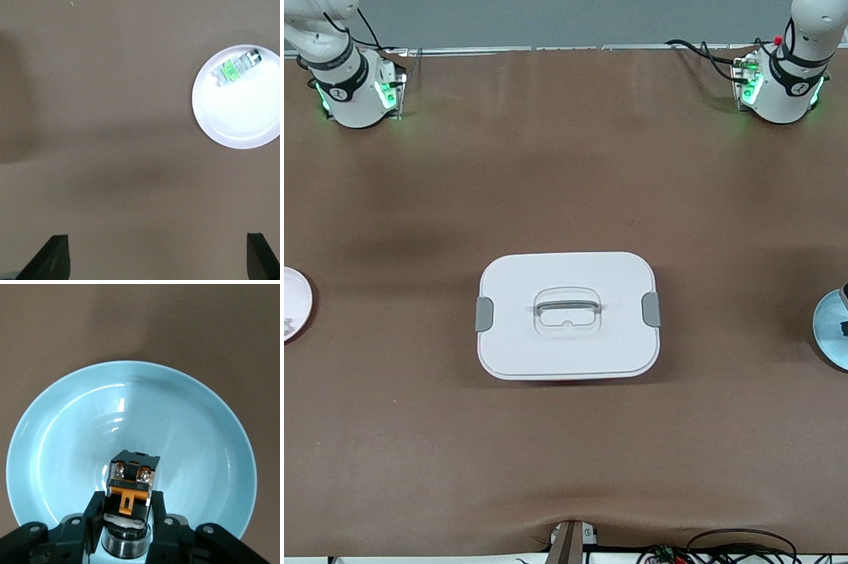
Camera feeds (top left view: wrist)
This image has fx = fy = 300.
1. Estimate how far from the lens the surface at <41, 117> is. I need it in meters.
0.612 m.
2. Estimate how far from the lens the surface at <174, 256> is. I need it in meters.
0.626 m.
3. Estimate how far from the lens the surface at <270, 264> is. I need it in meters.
0.114 m.
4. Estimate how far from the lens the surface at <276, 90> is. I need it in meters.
0.515 m.
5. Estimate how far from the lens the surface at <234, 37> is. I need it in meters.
0.510 m.
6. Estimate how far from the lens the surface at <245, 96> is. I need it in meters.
0.529 m.
